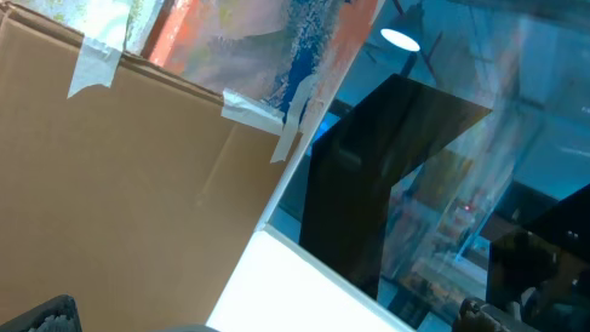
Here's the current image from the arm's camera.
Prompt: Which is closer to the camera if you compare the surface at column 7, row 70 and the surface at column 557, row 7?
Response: The surface at column 7, row 70.

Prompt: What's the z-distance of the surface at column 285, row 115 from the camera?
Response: 793 mm.

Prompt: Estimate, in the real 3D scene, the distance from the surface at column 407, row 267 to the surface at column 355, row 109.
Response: 346 mm.

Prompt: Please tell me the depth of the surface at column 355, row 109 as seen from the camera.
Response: 878 mm.

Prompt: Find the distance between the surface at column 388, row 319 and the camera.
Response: 769 mm.

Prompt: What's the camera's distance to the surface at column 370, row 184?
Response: 833 mm.

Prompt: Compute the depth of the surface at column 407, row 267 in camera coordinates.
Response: 771 mm.

